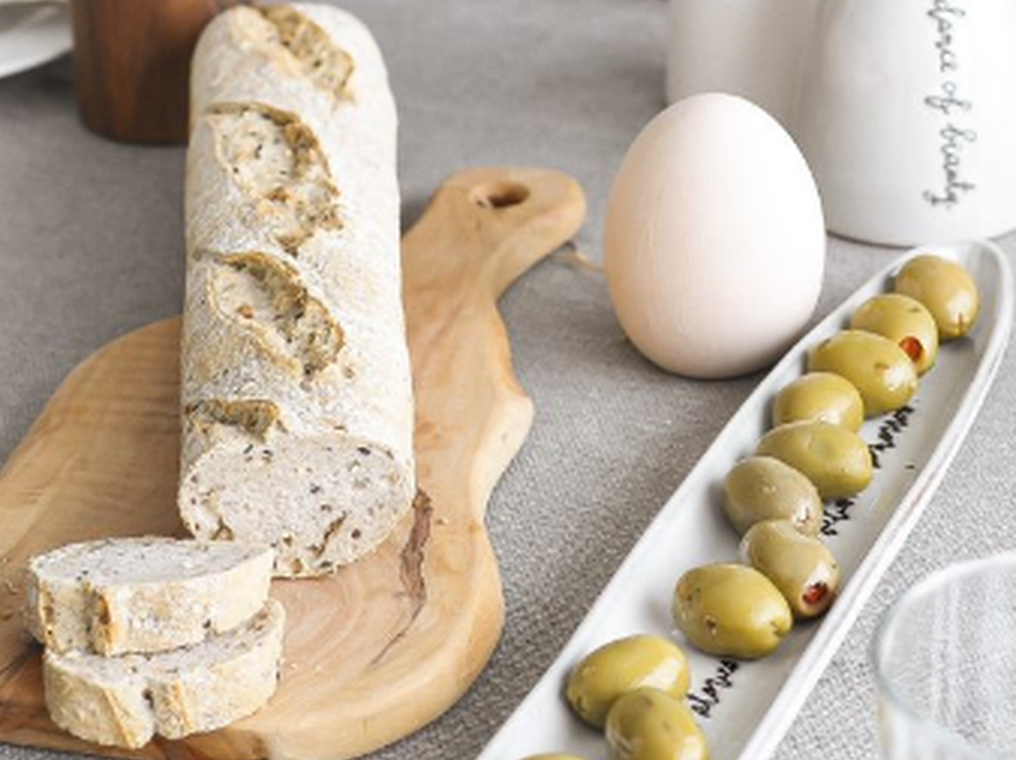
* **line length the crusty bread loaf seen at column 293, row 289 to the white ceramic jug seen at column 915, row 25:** 18.0 centimetres
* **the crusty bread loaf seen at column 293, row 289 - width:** 4.9 centimetres
